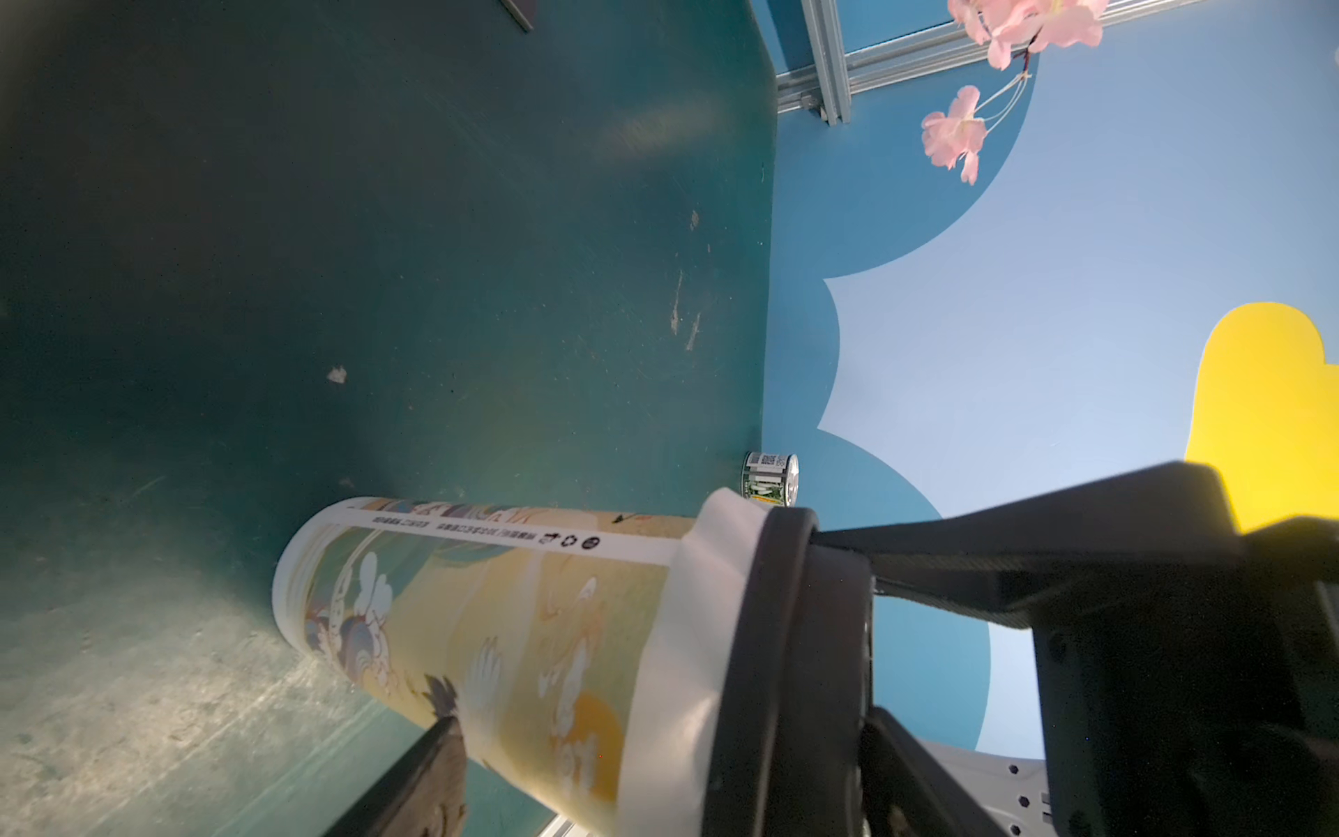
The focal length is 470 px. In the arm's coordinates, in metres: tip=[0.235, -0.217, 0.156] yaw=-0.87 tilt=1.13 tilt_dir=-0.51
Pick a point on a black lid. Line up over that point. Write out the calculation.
Black lid: at (782, 653)
Where the gripper would land: (329, 581)
Error right in the picture ≈ -0.002 m
Error up in the picture ≈ 0.018 m (as if seen from straight overhead; perspective puts the point's pixel below the landing spot)
Picture right, in the arm's axes = (cos(yaw), sin(yaw)) = (cos(-0.87), sin(-0.87)) = (0.645, -0.764)
Picture up, in the arm's axes = (-sin(yaw), cos(yaw)) = (0.764, 0.645)
Move = error right · picture right + error up · picture up = -0.002 · (0.645, -0.764) + 0.018 · (0.764, 0.645) = (0.012, 0.013) m
New position = tip + move = (0.235, -0.217) + (0.012, 0.013) = (0.247, -0.204) m
Distance to move = √(0.012² + 0.013²) = 0.018 m
Lined up to begin with (within 0.02 m)? 0.018 < 0.02, so yes
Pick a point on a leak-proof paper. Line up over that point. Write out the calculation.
Leak-proof paper: at (695, 653)
Where the gripper would land: (329, 581)
Error right in the picture ≈ -0.007 m (as if seen from straight overhead; perspective puts the point's pixel right of the landing spot)
Error up in the picture ≈ 0.016 m (as if seen from straight overhead; perspective puts the point's pixel below the landing spot)
Picture right, in the arm's axes = (cos(yaw), sin(yaw)) = (cos(-0.87), sin(-0.87)) = (0.645, -0.764)
Picture up, in the arm's axes = (-sin(yaw), cos(yaw)) = (0.764, 0.645)
Move = error right · picture right + error up · picture up = -0.007 · (0.645, -0.764) + 0.016 · (0.764, 0.645) = (0.008, 0.016) m
New position = tip + move = (0.235, -0.217) + (0.008, 0.016) = (0.243, -0.201) m
Distance to move = √(0.008² + 0.016²) = 0.018 m
Lined up to begin with (within 0.02 m)? 0.018 < 0.02, so yes
